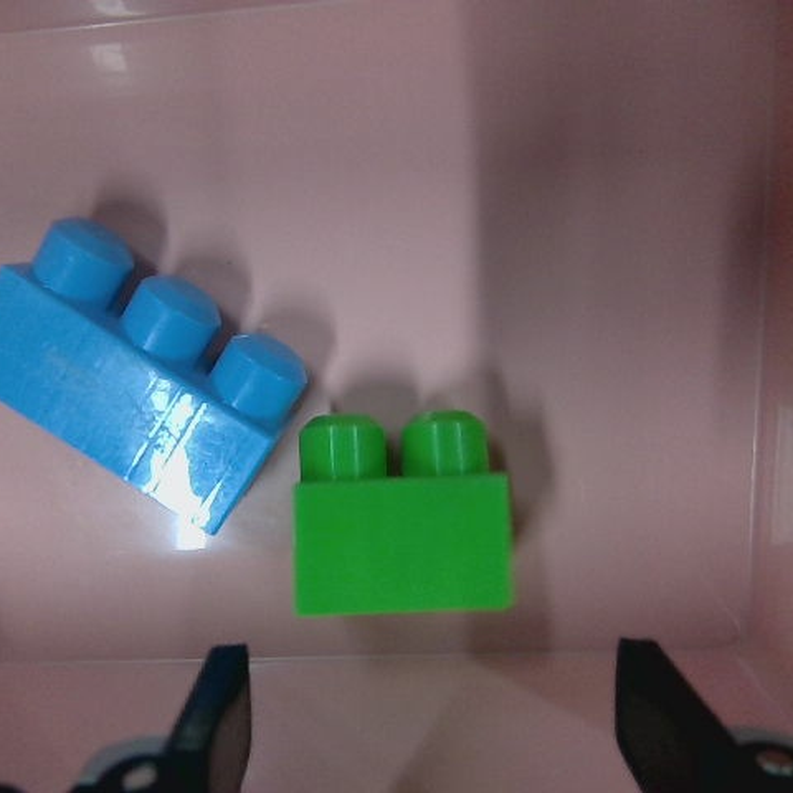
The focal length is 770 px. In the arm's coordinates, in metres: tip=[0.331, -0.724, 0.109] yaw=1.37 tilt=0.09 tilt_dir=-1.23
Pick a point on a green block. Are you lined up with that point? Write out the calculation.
Green block: pixel (415, 541)
Where the gripper would land: (431, 561)
Error right in the image ~ -0.004 m
Error up in the image ~ 0.006 m
Image right, in the arm's axes = (cos(yaw), sin(yaw)) = (cos(1.37), sin(1.37)) = (0.199, 0.980)
Image up, in the arm's axes = (-sin(yaw), cos(yaw)) = (-0.980, 0.199)
Move = error right * image right + error up * image up = -0.004 * (0.199, 0.980) + 0.006 * (-0.980, 0.199) = (-0.007, -0.003) m
Target = tip + move = (0.331, -0.724) + (-0.007, -0.003) = (0.324, -0.727) m
Distance to move = sqrt((-0.007)**2 + (-0.003)**2) = 0.008 m
Lined up (within 0.02 m)? 0.008 < 0.02, so yes
